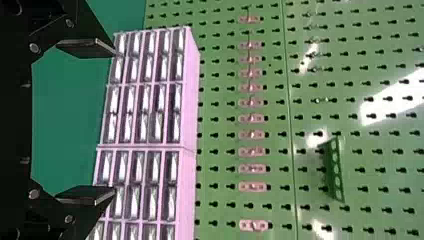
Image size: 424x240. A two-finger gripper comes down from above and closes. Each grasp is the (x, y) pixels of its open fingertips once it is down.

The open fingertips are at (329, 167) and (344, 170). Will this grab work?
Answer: Yes

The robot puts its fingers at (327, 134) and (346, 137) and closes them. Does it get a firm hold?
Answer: No

